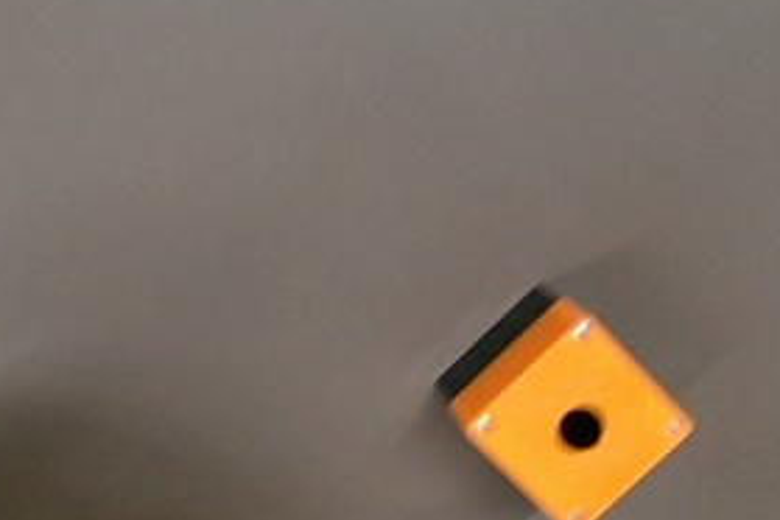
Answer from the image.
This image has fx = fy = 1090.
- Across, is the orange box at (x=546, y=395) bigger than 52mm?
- Yes
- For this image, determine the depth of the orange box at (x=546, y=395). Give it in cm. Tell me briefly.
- Seen from the camera, the orange box at (x=546, y=395) lies at a depth of 47.3cm.
